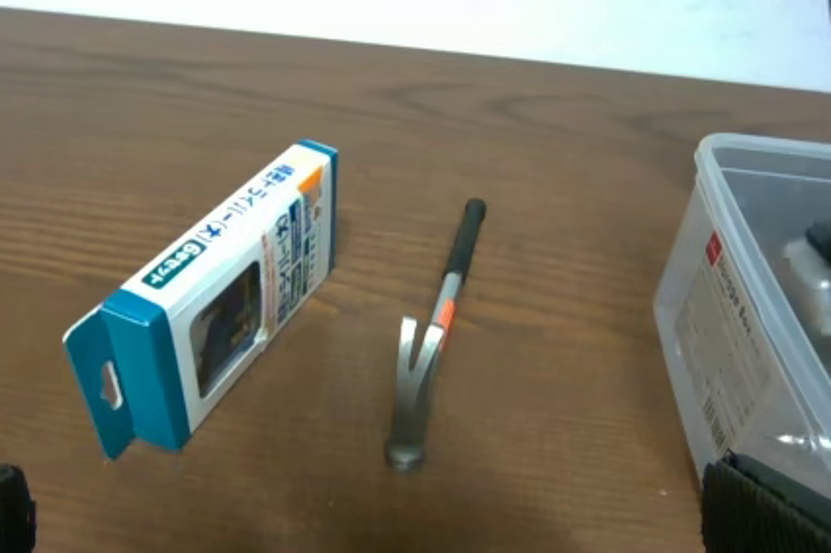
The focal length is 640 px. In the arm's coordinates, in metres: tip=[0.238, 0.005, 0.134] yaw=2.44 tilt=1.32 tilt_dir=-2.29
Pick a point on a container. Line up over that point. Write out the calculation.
Container: at (765, 337)
Where the gripper would land: below the image
Gap right in the image ≈ 0.130 m
Gap up in the image ≈ 0.093 m
Image right, in the arm's axes = (cos(yaw), sin(yaw)) = (cos(2.44), sin(2.44)) = (-0.764, 0.645)
Image up, in the arm's axes = (-sin(yaw), cos(yaw)) = (-0.645, -0.764)
Move = gap right * image right + gap up * image up = 0.130 * (-0.764, 0.645) + 0.093 * (-0.645, -0.764) = (-0.159, 0.013) m
Target = tip + move = (0.238, 0.005) + (-0.159, 0.013) = (0.079, 0.018) m
Distance to move = sqrt((-0.159)^2 + 0.013^2) = 0.160 m
Already lined up (within 0.02 m)? 0.160 >= 0.02, so no
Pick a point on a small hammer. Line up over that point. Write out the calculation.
Small hammer: at (425, 354)
Where the gripper would land: below the image
Gap right in the image ≈ 0.022 m
Gap up in the image ≈ 0.109 m
Image right, in the arm's axes = (cos(yaw), sin(yaw)) = (cos(2.44), sin(2.44)) = (-0.764, 0.645)
Image up, in the arm's axes = (-sin(yaw), cos(yaw)) = (-0.645, -0.764)
Move = gap right * image right + gap up * image up = 0.022 * (-0.764, 0.645) + 0.109 * (-0.645, -0.764) = (-0.087, -0.069) m
Target = tip + move = (0.238, 0.005) + (-0.087, -0.069) = (0.151, -0.064) m
Distance to move = sqrt((-0.087)^2 + (-0.069)^2) = 0.111 m
Already lined up (within 0.02 m)? 0.111 >= 0.02, so no
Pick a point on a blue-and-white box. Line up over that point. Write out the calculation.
Blue-and-white box: at (208, 296)
Where the gripper would land: below the image
Gap right in the image ≈ -0.061 m
Gap up in the image ≈ 0.123 m
Image right, in the arm's axes = (cos(yaw), sin(yaw)) = (cos(2.44), sin(2.44)) = (-0.764, 0.645)
Image up, in the arm's axes = (-sin(yaw), cos(yaw)) = (-0.645, -0.764)
Move = gap right * image right + gap up * image up = -0.061 * (-0.764, 0.645) + 0.123 * (-0.645, -0.764) = (-0.033, -0.133) m
Target = tip + move = (0.238, 0.005) + (-0.033, -0.133) = (0.205, -0.128) m
Distance to move = sqrt((-0.033)^2 + (-0.133)^2) = 0.137 m
Already lined up (within 0.02 m)? 0.137 >= 0.02, so no
